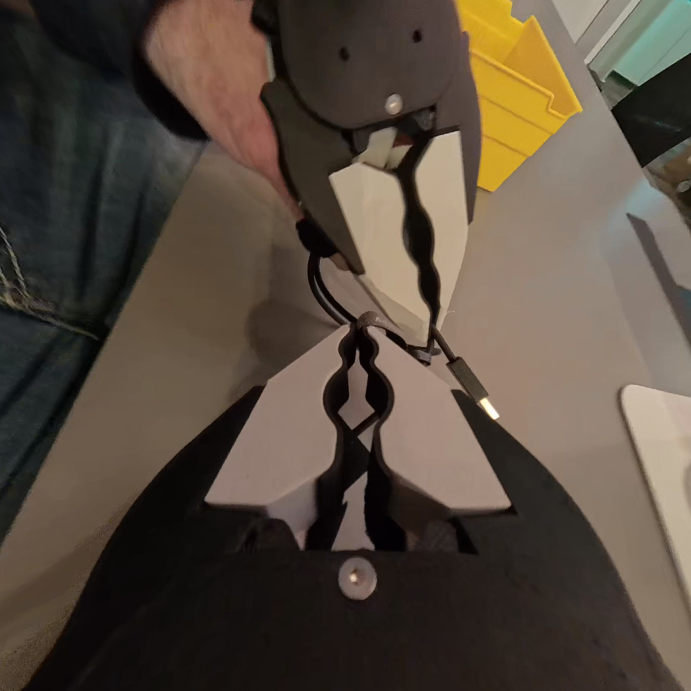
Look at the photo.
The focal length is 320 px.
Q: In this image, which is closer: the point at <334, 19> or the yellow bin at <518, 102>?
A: The point at <334, 19>.
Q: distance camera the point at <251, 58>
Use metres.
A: 0.139 m.
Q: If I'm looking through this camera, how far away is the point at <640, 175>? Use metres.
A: 0.623 m.
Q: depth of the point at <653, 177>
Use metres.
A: 2.957 m.
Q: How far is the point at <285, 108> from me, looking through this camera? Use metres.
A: 0.115 m.
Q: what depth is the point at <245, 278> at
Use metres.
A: 0.220 m.
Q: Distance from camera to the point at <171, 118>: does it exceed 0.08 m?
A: Yes.
